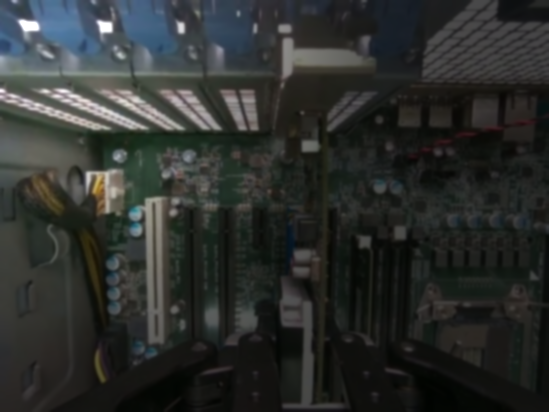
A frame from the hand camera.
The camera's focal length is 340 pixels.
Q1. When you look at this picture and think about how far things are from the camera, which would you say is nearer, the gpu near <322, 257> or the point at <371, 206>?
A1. The gpu near <322, 257>

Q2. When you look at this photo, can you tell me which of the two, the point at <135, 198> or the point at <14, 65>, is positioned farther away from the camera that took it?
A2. The point at <135, 198>

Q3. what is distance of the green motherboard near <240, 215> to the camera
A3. 204 mm

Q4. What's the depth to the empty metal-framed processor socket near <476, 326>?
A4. 210 mm

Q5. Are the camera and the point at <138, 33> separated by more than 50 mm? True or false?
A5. True

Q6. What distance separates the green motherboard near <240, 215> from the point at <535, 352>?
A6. 207 mm

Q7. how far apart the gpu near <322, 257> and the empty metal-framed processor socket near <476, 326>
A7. 152 mm

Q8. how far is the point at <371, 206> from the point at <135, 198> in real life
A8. 143 mm

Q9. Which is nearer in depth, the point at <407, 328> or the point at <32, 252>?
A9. The point at <32, 252>

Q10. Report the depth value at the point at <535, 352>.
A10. 213 mm

